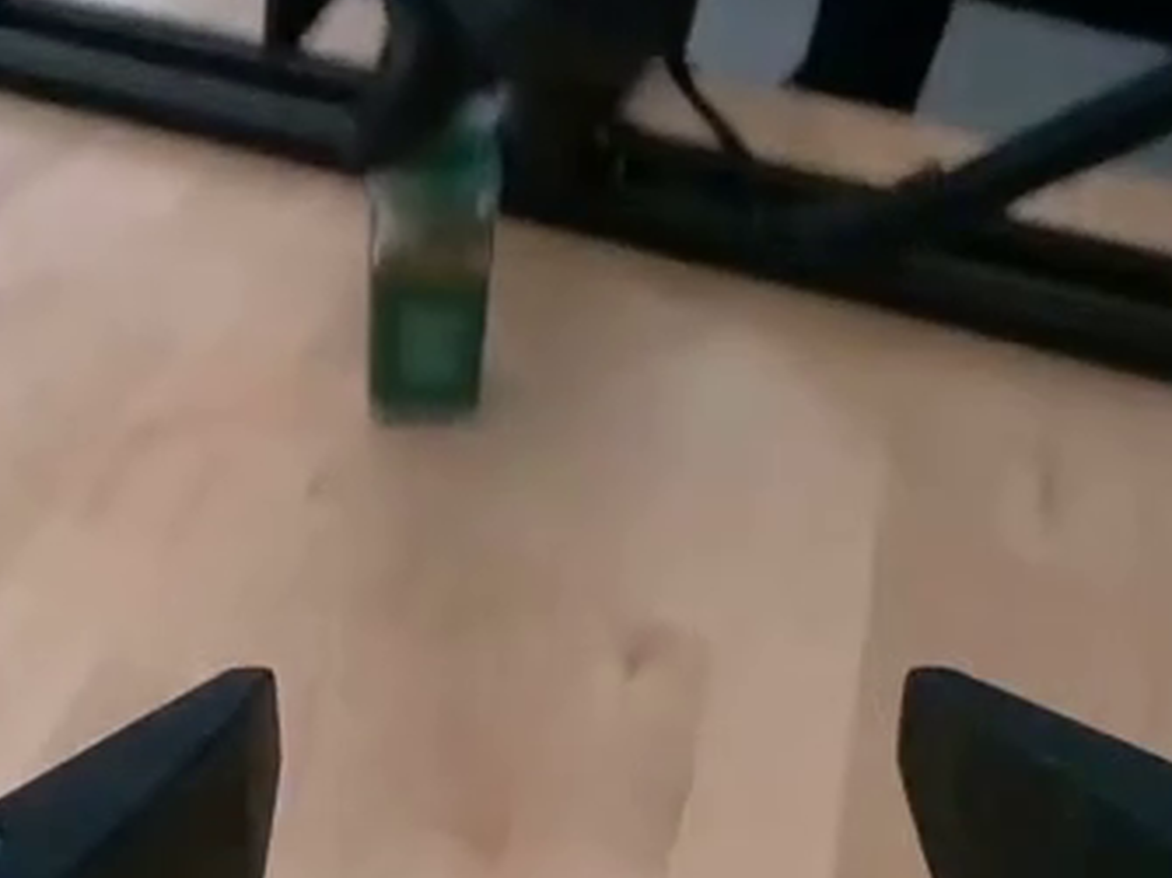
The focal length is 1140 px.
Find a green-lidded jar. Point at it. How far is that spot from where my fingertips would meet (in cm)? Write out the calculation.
Where the fingertips would meet: pixel (583, 735), depth ≈ 11.0 cm
Green-lidded jar: pixel (435, 194), depth ≈ 37.0 cm
Ahead = object depth - fingertip depth = 37.0 - 11.0 = 26.0 cm
Right of the fingertips ≈ -2.4 cm
Down from the fingertips ≈ -13.1 cm
Straight-line distance = sqrt(ahead^2 + right^2 + down^2) = sqrt(26.0^2 + (-2.4)^2 + (-13.1)^2) = 29.2 cm
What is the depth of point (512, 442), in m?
0.440
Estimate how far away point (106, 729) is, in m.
0.347
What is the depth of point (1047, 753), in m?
0.083
